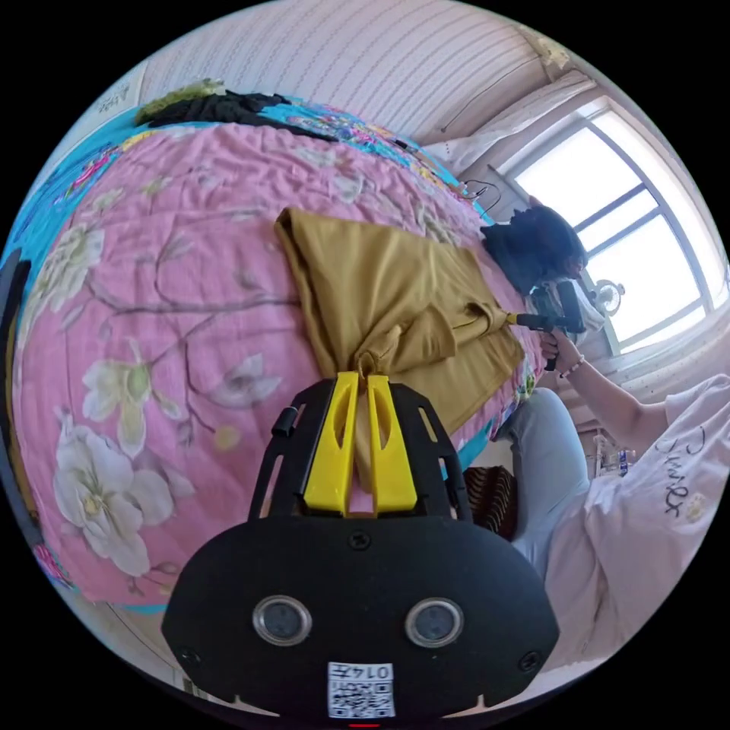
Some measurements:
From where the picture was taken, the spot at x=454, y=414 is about 28.0 cm away.
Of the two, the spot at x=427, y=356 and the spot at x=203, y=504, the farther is the spot at x=427, y=356.
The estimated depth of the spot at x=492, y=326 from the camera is 38.7 cm.
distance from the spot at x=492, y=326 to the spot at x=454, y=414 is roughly 22.7 cm
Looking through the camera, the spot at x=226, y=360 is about 15.8 cm away.
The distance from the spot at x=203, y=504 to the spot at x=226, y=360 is 12.1 cm.
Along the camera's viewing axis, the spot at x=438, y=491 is 6.3 cm out.
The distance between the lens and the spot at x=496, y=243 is 69.2 cm.
